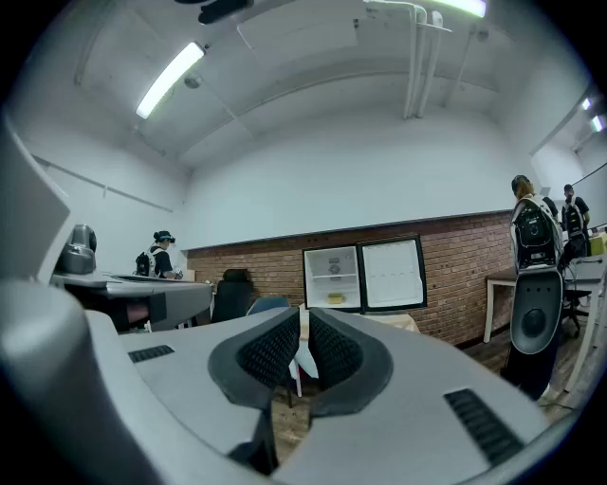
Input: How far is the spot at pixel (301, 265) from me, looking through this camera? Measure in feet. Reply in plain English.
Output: I'd say 5.1 feet.
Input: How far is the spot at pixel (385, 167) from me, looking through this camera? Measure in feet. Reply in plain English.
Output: I'd say 4.2 feet.
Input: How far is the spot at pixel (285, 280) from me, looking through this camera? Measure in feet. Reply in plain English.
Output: I'd say 5.2 feet.
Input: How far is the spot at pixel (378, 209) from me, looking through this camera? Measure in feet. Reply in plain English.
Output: I'd say 4.1 feet.
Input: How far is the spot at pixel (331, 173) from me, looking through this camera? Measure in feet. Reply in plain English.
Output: I'd say 4.8 feet.
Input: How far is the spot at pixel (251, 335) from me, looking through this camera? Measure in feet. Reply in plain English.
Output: I'd say 0.2 feet.
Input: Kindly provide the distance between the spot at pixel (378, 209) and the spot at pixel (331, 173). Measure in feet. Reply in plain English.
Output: approx 2.1 feet
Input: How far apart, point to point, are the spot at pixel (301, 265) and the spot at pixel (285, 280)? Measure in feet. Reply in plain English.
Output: Roughly 0.9 feet in a straight line.
